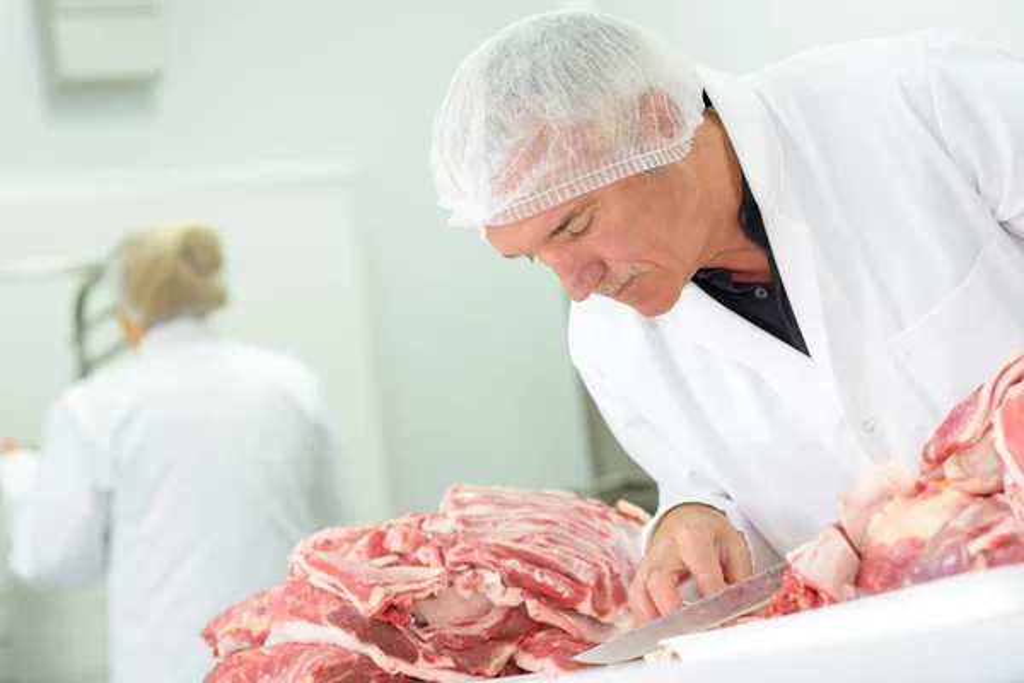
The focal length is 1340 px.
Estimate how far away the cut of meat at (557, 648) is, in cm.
129.2
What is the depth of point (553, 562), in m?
1.39
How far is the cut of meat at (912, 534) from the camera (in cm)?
97.9
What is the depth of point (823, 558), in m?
1.01
